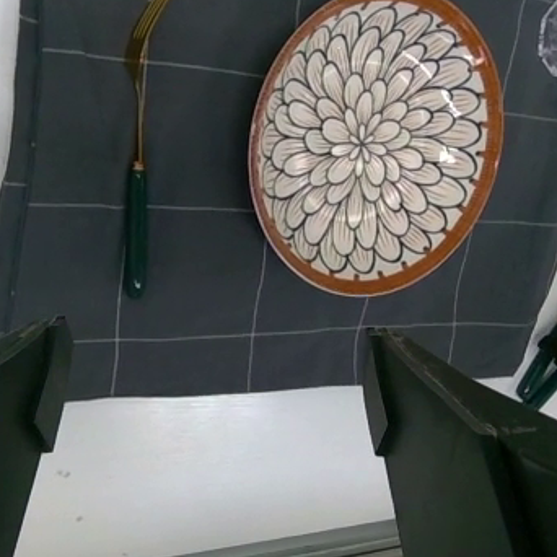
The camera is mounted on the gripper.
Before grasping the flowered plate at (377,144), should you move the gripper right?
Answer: Yes.
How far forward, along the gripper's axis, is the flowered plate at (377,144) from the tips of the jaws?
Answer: 0.277 m.
